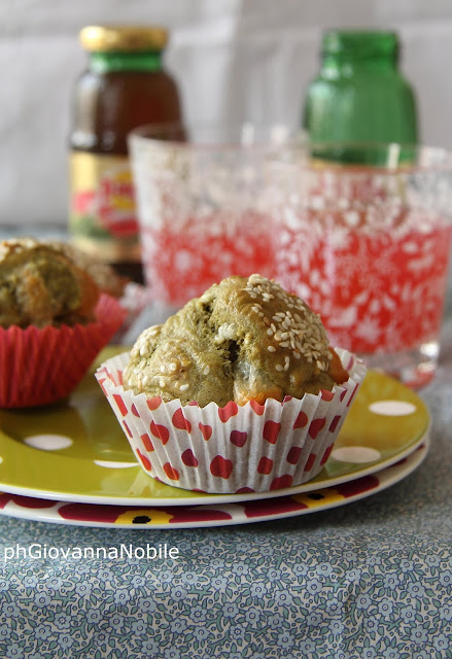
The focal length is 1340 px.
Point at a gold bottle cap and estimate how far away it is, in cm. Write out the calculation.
Position in the image: (123, 38)
Opposite edges: (79, 38), (167, 38)
Size in pixels = 167 - 79 = 88 px
True size ≈ 3.9 cm
Distance = focal length · true size / size in pixels = 1340 · 3.9 / 88 = 59.4 cm
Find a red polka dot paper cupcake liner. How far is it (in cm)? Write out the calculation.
Position in the image: (232, 435)
Opposite edges: (125, 432), (337, 435)
Size in pixels = √((337 - 125)² + (435 - 432)²) = 212 px
True size ≈ 6.7 cm
Distance = focal length · true size / size in pixels = 1340 · 6.7 / 212 = 42.3 cm
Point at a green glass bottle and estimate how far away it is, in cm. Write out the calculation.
Position in the image: (360, 91)
Opposite edges: (348, 31), (371, 141)
Size in pixels = √((371 - 348)² + (141 - 31)²) = 112 px
True size ≈ 5.1 cm
Distance = focal length · true size / size in pixels = 1340 · 5.1 / 112 = 61.0 cm
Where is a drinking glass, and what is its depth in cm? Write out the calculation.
Position in the image: (205, 205)
Opposite edges: (162, 318), (234, 127)
Size in pixels = √((234 - 162)² + (318 - 127)²) = 204 px
True size ≈ 9.0 cm
Distance = focal length · true size / size in pixels = 1340 · 9.0 / 204 = 59.1 cm
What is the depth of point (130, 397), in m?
0.424
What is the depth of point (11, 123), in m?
0.817
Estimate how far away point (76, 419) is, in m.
0.471
